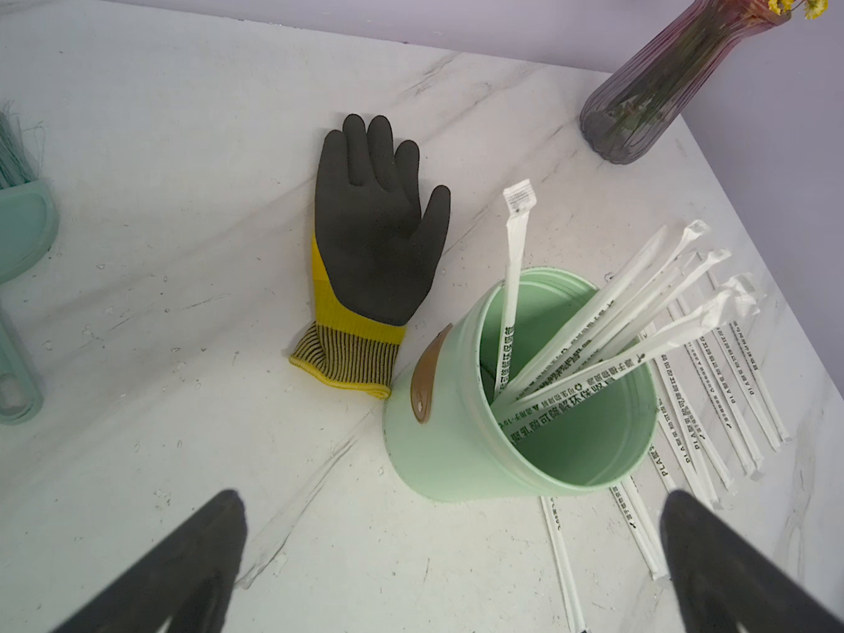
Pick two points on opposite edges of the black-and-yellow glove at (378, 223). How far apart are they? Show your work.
Actual size ≈ 22.1 cm
Endpoints: (354, 388), (392, 134)
Apparent size = √((392 − 354)² + (388 − 134)²) = 257 px
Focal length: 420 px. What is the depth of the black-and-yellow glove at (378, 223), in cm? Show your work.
Depth = focal length × actual size / apparent size = 420 × 22.1 / 257 = 36.1 cm
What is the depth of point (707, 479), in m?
0.408
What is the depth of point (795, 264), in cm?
64.4
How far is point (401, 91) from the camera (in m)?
0.454
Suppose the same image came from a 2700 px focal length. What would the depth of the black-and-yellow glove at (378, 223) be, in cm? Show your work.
Depth = focal length × actual size / apparent size = 2700 × 22.1 / 257 = 232.2 cm
